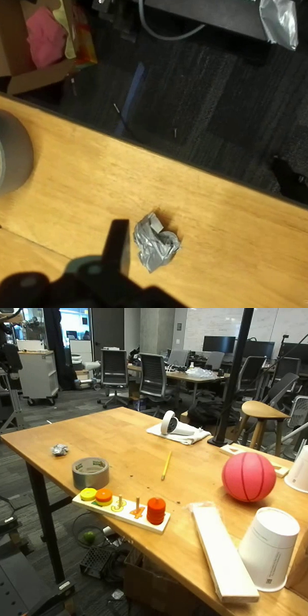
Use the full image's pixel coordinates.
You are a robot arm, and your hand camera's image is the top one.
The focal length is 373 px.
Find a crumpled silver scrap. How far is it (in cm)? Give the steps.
Pixel: (155, 244)
Opposite edges: (135, 225), (170, 261)
Apparent span = √((170 - 135)² + (261 - 225)²) = 50 px
True span ≈ 4.9 cm
Depth = focal length · true span / apparent span = 373 · 4.9 / 50 = 36.6 cm
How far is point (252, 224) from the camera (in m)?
0.351
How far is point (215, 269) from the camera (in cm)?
36.8
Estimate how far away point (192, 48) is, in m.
1.269
